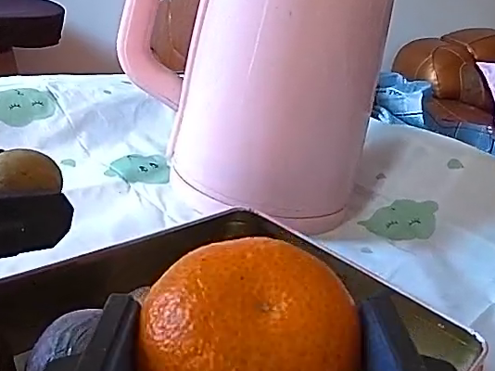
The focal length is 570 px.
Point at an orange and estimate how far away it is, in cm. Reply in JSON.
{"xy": [247, 341], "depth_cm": 10.0}
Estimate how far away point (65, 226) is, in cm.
16.5
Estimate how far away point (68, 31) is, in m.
2.320
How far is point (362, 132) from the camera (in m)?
0.395
